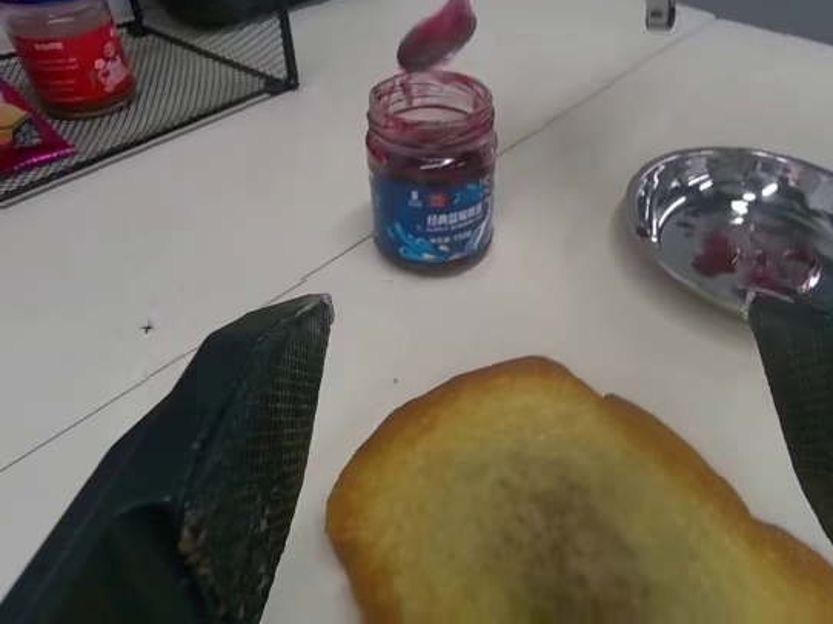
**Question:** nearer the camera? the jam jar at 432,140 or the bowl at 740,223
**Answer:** the jam jar

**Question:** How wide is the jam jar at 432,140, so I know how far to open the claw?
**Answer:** ~5.2 centimeters

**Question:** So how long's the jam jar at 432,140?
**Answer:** ~8.9 centimeters

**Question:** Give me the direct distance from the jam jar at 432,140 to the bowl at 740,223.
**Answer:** ~17.4 centimeters

